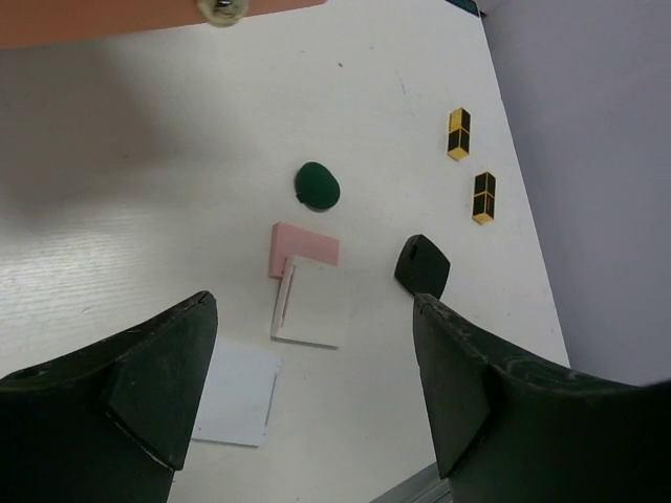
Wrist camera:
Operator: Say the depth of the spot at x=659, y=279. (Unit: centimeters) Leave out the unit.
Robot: 63.1
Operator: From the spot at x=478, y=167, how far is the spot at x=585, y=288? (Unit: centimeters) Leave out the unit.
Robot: 29.6
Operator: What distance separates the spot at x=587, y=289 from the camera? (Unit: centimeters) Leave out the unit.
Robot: 70.9
